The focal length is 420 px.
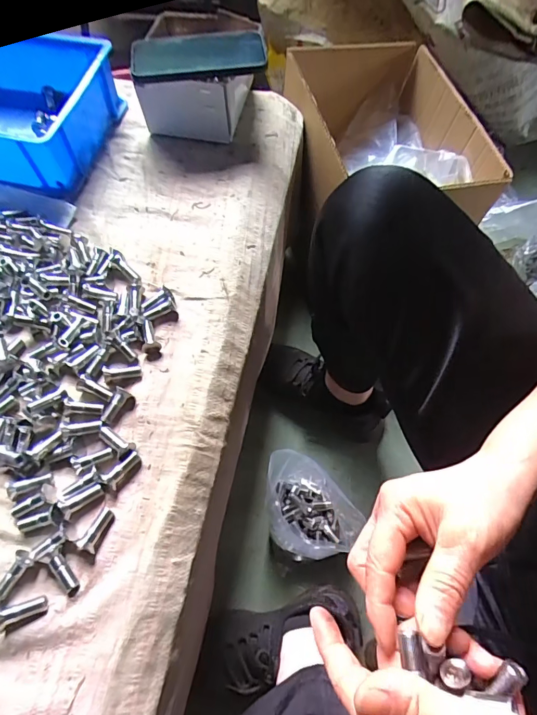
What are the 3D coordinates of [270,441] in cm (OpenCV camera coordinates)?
(0.3, 14.1, 70.1)

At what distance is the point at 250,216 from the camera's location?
1.705 ft

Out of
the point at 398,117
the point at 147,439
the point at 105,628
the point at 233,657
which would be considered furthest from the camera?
the point at 398,117

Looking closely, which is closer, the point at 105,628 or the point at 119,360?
the point at 105,628

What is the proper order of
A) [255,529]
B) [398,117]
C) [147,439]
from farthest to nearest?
1. [398,117]
2. [255,529]
3. [147,439]

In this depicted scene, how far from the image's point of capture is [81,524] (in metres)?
0.361

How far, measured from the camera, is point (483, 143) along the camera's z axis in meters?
0.591

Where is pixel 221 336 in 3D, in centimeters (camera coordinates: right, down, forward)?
(-5.0, -2.2, 44.6)

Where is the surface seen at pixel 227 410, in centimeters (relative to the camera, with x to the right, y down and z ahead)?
(-4.2, 5.5, 43.3)

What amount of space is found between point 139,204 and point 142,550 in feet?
1.323

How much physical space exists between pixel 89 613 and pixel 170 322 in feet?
0.885

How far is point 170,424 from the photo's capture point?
39.6cm

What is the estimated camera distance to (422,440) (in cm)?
40.9

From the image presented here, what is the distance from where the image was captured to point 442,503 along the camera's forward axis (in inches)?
9.06

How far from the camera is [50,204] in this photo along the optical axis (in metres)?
0.511

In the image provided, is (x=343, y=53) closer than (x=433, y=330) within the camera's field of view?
No

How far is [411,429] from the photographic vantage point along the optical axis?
409 mm

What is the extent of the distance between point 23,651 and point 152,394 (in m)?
0.222

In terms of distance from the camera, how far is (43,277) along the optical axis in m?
0.461

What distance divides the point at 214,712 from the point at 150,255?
1.861 ft

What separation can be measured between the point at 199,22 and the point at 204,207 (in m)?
0.274

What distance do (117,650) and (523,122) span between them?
3.729 ft

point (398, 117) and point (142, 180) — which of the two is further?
point (398, 117)
